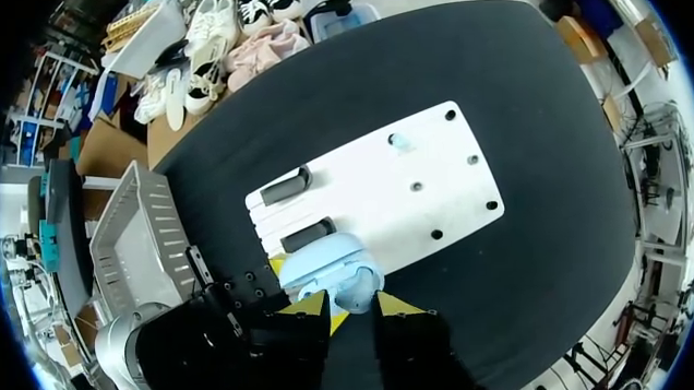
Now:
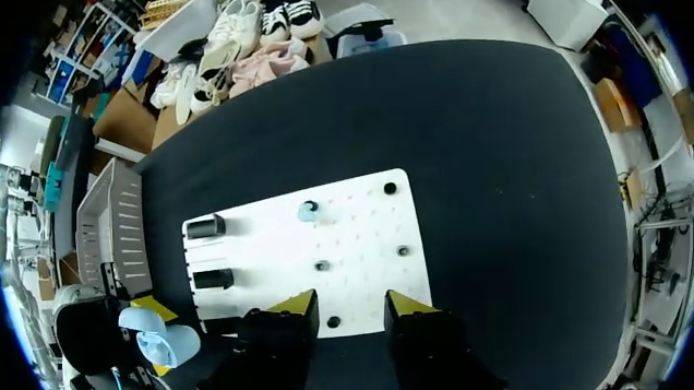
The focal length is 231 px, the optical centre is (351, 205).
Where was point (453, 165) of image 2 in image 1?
[484, 94]
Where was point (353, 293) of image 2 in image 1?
[445, 204]
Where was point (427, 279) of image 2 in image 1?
[493, 179]
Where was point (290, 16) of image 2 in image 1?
[271, 3]
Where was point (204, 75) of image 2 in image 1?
[198, 72]
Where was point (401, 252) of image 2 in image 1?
[473, 161]
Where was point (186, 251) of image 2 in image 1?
[255, 226]
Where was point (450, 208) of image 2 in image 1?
[491, 124]
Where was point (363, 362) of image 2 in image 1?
[464, 269]
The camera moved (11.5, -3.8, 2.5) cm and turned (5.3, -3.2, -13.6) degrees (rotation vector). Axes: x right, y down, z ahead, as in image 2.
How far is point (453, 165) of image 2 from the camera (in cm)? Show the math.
Same point in image 1: (484, 94)
Lens distortion: too large to triangulate
Depth by eye ≈ 22.4 cm
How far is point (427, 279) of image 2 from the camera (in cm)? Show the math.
Same point in image 1: (493, 179)
Lens distortion: too large to triangulate
Depth by eye ≈ 20.8 cm
